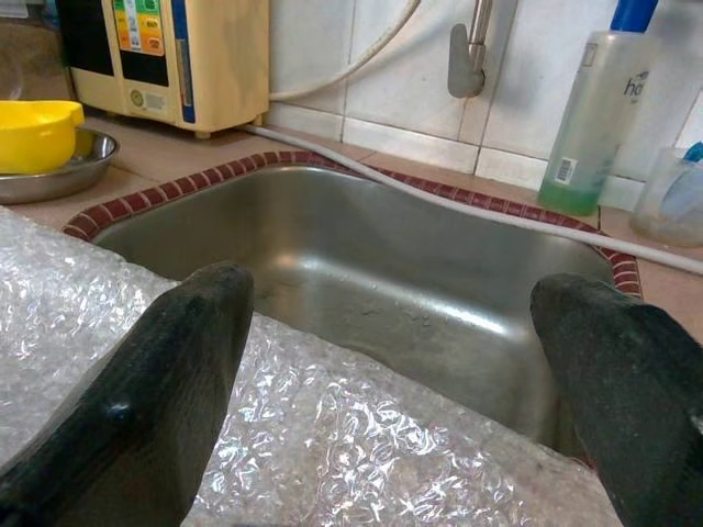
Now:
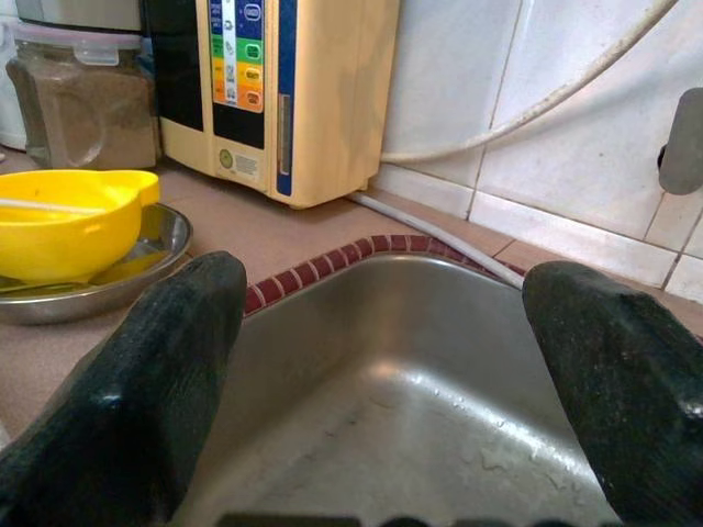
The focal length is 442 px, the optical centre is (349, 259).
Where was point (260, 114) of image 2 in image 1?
[162, 57]
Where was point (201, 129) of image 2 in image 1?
[111, 73]
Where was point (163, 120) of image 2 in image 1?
[74, 70]
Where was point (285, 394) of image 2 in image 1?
hidden
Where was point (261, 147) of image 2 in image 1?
[166, 85]
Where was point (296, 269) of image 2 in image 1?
[205, 172]
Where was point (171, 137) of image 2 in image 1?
[84, 85]
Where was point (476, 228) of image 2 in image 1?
[348, 147]
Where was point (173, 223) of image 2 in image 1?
[101, 141]
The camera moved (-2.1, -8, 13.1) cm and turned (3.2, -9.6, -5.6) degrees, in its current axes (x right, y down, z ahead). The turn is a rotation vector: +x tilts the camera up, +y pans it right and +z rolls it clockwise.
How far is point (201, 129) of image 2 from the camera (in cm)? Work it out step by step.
In image 1: (111, 73)
Lens distortion: small
Without the rotation = (111, 73) rotated by (-3.2, 9.6, 5.6) degrees = (219, 96)
Parallax in y = 96 − 129 = -33 px
Pixels from centre = 96 − 259 = -163 px
Depth = (focal length × move down − pixels from centre × move ahead) / parallax = (442 × (-8) − (-163) × 13.1) / (-33) = (-3536 − (-2135.3)) / (-33) = -1400.7 / (-33) = 42.4 cm
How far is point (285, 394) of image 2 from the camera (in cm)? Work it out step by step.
In image 1: hidden, so can't triangulate
Depth by eye ≈ 36.5 cm
